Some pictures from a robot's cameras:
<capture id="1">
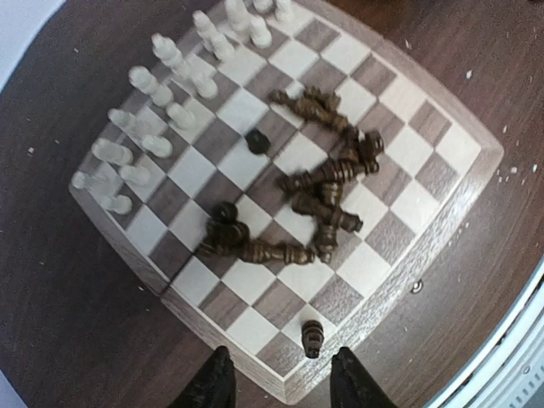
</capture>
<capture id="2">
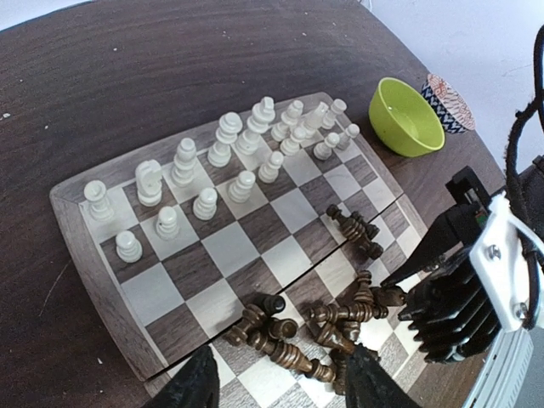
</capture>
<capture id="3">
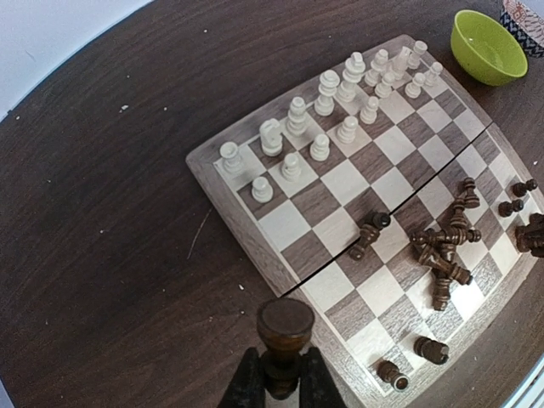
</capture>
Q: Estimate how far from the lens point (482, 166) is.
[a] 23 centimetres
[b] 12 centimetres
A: [a] 23 centimetres
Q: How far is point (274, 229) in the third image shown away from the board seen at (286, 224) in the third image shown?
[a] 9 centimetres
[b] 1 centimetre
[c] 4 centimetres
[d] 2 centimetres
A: [b] 1 centimetre
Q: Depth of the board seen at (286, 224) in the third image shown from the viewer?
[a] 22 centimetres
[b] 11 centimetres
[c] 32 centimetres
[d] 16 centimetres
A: [a] 22 centimetres
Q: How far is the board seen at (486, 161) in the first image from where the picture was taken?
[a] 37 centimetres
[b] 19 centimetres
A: [b] 19 centimetres
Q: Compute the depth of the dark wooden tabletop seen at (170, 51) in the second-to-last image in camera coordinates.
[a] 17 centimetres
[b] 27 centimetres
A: [b] 27 centimetres
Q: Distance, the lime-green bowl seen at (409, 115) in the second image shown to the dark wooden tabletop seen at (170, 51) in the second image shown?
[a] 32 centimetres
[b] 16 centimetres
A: [a] 32 centimetres
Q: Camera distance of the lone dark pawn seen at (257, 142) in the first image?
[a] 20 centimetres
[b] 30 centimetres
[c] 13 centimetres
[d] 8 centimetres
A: [a] 20 centimetres
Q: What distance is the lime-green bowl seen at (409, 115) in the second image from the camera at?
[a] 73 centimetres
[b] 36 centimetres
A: [b] 36 centimetres
